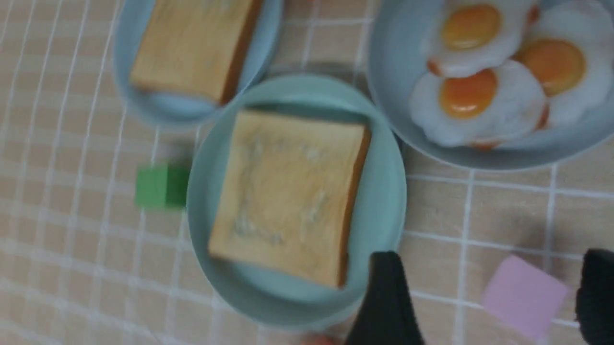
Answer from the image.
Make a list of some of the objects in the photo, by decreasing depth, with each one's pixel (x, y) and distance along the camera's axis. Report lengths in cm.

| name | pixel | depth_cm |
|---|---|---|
| light blue plate | [167, 110] | 41.1 |
| bread slice | [198, 48] | 39.6 |
| green cube | [161, 187] | 36.8 |
| light green plate | [265, 296] | 34.0 |
| gray bowl | [395, 61] | 32.7 |
| bread slice | [290, 186] | 32.4 |
| fried egg | [468, 37] | 30.2 |
| orange object | [474, 26] | 30.1 |
| orange object | [466, 98] | 29.7 |
| fried egg | [489, 108] | 28.8 |
| fried egg | [570, 50] | 28.1 |
| orange object | [559, 65] | 28.0 |
| pink cube | [526, 298] | 24.2 |

